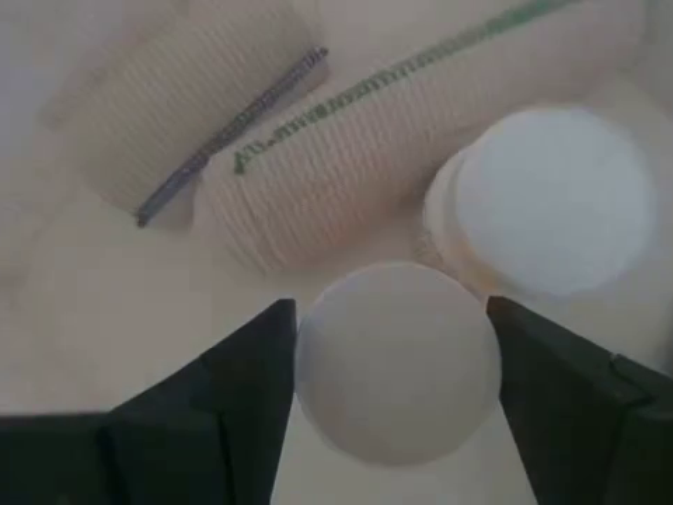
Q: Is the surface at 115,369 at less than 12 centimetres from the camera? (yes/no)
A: No
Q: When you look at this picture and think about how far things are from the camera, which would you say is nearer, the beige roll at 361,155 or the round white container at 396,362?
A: round white container
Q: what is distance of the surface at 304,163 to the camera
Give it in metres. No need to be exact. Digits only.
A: 0.15
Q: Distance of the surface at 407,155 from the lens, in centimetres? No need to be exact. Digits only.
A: 16
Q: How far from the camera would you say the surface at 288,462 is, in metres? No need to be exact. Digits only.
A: 0.19
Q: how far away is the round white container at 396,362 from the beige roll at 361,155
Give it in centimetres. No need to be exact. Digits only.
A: 8
